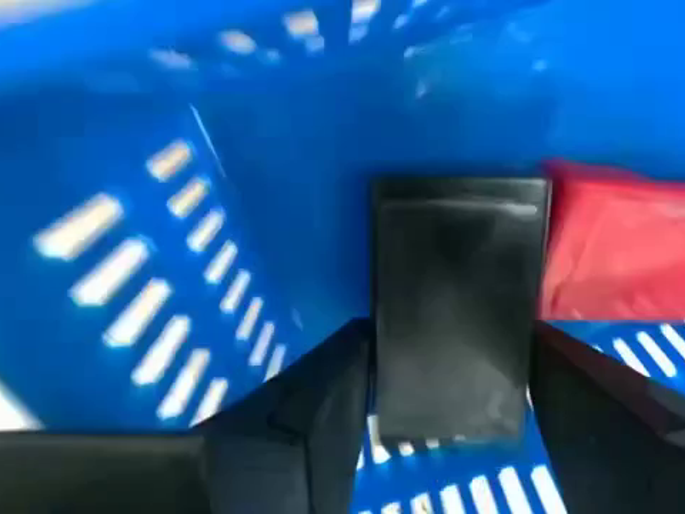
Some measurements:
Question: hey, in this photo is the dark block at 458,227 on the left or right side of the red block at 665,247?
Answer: left

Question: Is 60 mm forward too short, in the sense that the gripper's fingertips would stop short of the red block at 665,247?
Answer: nope

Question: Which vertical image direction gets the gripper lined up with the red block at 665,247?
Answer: up

